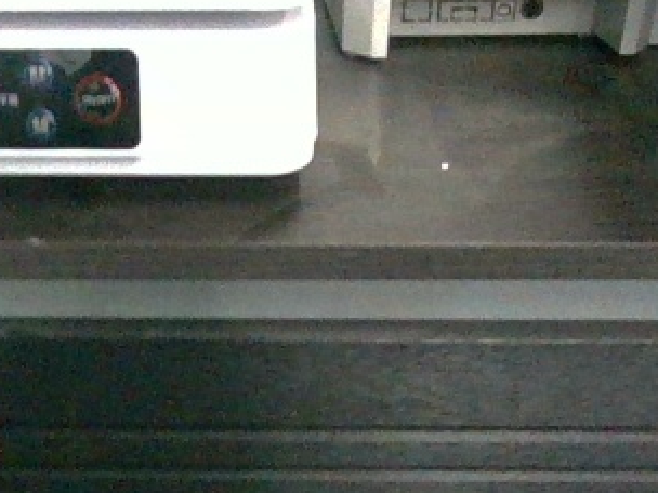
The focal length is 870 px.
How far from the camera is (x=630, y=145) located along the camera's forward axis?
40.7cm

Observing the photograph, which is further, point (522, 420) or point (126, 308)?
point (522, 420)

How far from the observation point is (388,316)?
33.5cm

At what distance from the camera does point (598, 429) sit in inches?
14.38

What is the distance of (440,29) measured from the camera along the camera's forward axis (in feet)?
1.683

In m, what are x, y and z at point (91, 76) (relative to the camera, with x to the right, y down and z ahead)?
(-0.082, -0.059, 0.298)

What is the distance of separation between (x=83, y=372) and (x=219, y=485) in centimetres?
7.7

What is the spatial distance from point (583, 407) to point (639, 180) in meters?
0.097

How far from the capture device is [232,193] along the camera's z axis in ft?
1.148

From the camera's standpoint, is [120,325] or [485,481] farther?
[485,481]

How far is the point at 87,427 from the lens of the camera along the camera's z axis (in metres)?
0.345

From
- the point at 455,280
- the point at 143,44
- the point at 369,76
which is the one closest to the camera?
the point at 143,44

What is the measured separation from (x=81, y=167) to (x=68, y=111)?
0.022m

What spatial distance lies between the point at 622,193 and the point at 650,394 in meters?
0.081

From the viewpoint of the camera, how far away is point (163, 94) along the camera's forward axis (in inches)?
12.03

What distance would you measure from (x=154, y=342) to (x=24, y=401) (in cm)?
5.9

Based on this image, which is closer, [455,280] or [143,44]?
[143,44]

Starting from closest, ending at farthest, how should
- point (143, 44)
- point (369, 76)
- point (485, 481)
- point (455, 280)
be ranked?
point (143, 44), point (455, 280), point (485, 481), point (369, 76)

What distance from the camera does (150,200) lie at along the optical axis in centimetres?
34.0

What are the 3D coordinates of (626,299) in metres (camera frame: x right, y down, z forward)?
(0.111, 0.020, 0.339)

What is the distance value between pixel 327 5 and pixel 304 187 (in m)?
0.226

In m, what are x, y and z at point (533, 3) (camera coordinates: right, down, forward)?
(0.118, -0.141, 0.517)

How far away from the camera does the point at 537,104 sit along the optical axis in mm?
450
